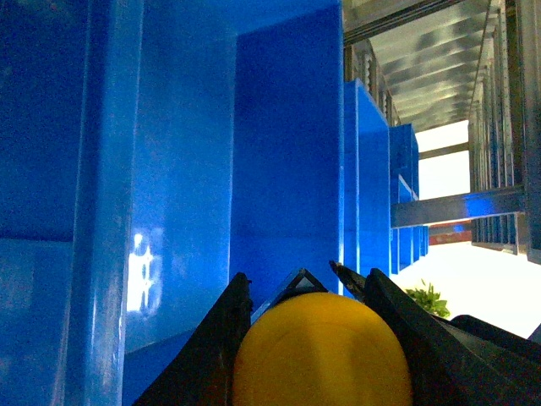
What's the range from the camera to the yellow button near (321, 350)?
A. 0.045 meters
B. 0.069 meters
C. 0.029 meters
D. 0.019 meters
B
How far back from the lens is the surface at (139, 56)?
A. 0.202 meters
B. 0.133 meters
B
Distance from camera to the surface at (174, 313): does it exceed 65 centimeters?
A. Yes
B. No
B
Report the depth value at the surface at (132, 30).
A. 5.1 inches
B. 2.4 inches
A
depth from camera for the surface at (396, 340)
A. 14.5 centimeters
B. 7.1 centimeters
B
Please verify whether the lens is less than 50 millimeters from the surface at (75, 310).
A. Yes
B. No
B
